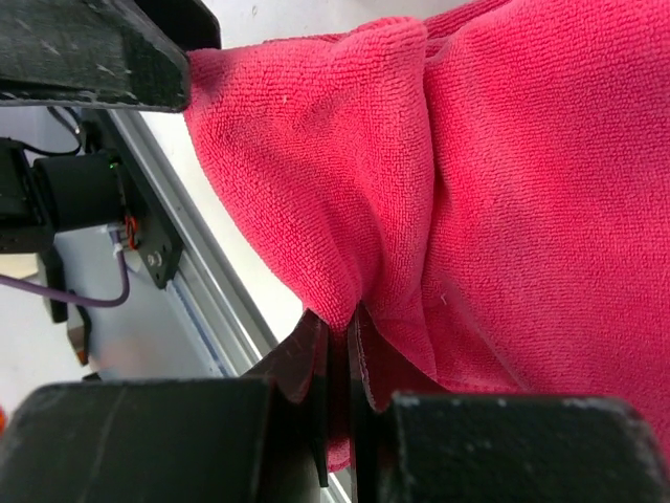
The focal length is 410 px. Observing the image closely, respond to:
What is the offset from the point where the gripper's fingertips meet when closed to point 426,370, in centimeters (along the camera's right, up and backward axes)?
(3.2, -2.3, -0.1)

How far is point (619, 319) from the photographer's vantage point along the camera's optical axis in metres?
0.11

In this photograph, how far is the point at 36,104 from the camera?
8.8 centimetres

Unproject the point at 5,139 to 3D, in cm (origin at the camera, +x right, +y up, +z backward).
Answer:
(-24.7, 8.6, -29.8)

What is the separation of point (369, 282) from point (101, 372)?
68.2 cm

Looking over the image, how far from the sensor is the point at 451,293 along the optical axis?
13.7 centimetres

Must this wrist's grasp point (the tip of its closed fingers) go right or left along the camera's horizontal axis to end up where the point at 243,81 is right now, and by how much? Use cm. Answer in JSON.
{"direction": "left", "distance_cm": 2.5}

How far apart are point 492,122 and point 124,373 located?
590mm

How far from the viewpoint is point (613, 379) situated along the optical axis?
0.11 meters

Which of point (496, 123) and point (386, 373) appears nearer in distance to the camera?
point (386, 373)

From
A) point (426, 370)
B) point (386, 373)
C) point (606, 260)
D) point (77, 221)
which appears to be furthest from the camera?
point (77, 221)

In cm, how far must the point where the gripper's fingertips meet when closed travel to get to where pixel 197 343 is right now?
24.0

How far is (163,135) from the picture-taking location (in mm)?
314

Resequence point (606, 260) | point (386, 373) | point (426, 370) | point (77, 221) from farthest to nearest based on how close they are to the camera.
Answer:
point (77, 221) → point (426, 370) → point (606, 260) → point (386, 373)

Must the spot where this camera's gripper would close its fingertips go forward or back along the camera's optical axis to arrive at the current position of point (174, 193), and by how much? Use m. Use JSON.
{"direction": "forward", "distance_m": 0.173}

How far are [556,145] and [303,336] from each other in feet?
0.27

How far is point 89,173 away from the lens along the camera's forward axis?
13.07 inches

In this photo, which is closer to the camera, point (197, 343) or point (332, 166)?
point (332, 166)

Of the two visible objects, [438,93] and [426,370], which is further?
[426,370]

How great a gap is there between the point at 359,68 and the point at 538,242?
0.07 metres

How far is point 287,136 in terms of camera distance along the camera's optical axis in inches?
4.60

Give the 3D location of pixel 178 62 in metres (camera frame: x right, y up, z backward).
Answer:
(-0.036, 0.043, -0.089)

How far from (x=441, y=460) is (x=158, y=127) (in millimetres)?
345

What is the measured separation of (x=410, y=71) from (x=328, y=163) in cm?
3.4

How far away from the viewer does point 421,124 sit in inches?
4.54

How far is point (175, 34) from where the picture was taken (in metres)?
0.11

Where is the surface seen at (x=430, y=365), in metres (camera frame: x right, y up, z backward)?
(0.032, -0.039, -0.150)
